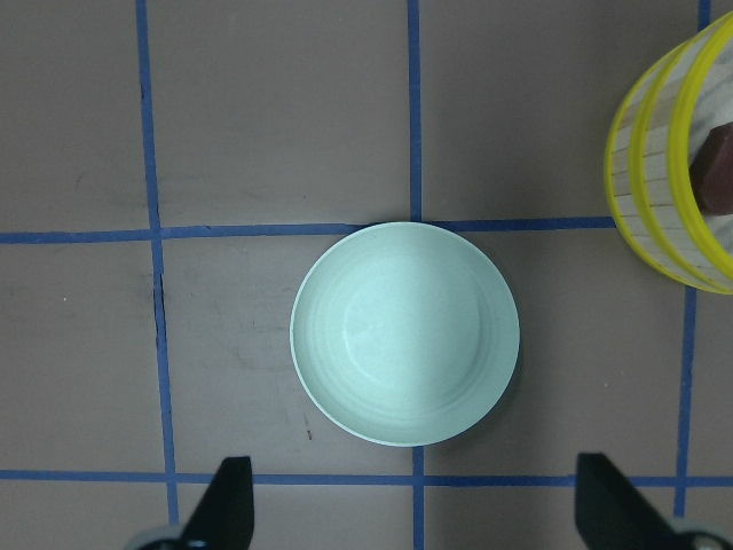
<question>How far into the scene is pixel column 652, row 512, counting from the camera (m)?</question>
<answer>0.115 meters</answer>
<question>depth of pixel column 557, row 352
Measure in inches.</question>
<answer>18.9 inches</answer>
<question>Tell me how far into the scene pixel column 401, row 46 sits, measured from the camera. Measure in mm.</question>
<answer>461 millimeters</answer>
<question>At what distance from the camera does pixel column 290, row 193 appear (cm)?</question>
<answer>48.0 centimeters</answer>
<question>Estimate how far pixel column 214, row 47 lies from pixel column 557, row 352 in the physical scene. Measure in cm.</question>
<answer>41.1 centimeters</answer>
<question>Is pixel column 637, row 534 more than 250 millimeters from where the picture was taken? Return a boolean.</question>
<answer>false</answer>
